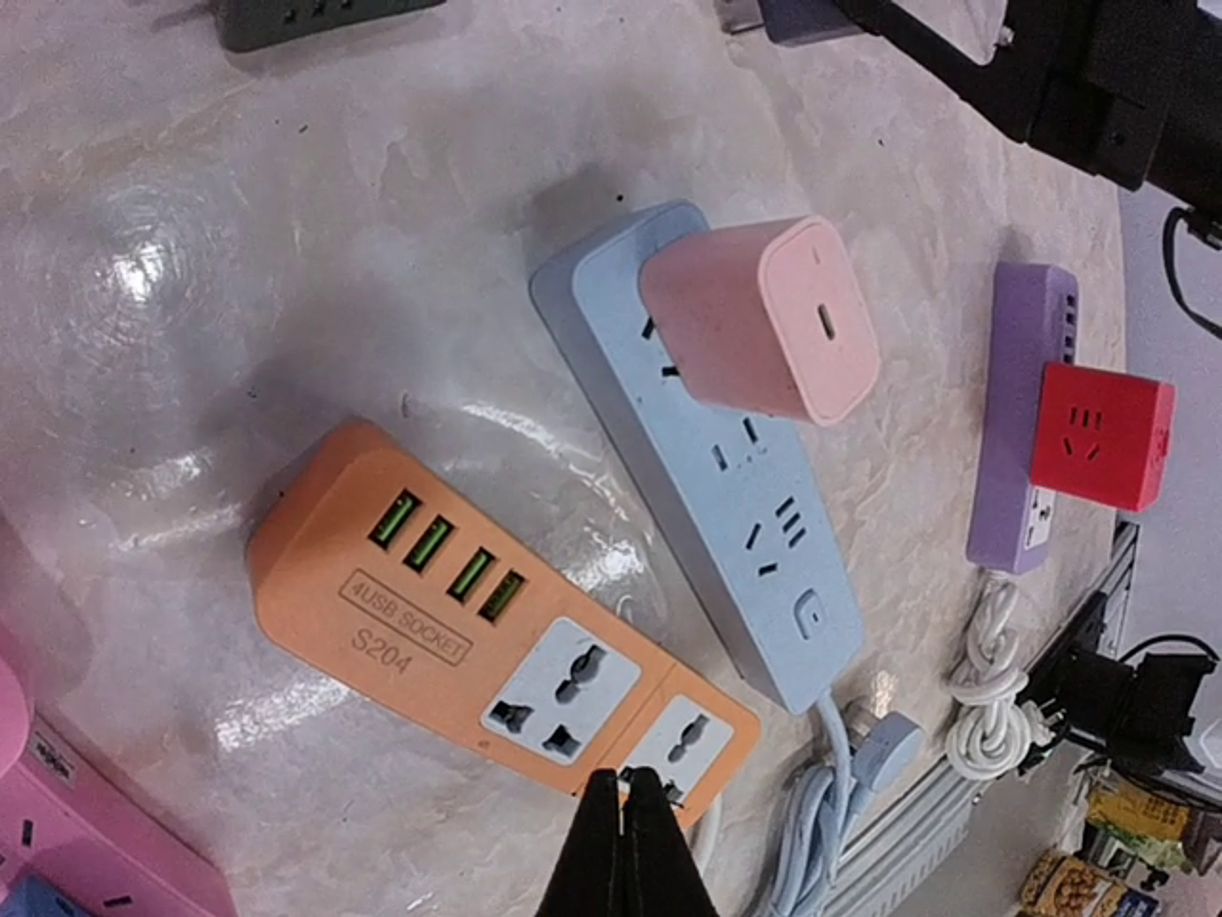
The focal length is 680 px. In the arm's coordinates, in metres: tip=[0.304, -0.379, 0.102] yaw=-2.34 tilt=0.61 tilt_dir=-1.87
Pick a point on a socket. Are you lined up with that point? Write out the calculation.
Socket: at (392, 587)
Spot straight below the gripper: (472, 645)
Gap right in the image ≈ -0.017 m
Gap up in the image ≈ 0.018 m
Image right, in the arm's axes = (cos(yaw), sin(yaw)) = (cos(-2.34), sin(-2.34)) = (-0.696, -0.718)
Image up, in the arm's axes = (-sin(yaw), cos(yaw)) = (0.718, -0.696)
Move = gap right × image right + gap up × image up = -0.017 × (-0.696, -0.718) + 0.018 × (0.718, -0.696) = (0.025, 0.000) m
New position = tip + move = (0.304, -0.379) + (0.025, 0.000) = (0.329, -0.379) m
Distance to move = √(0.025² + 0.000²) = 0.025 m
Lined up (within 0.02 m)? 0.025 ≥ 0.02, so no
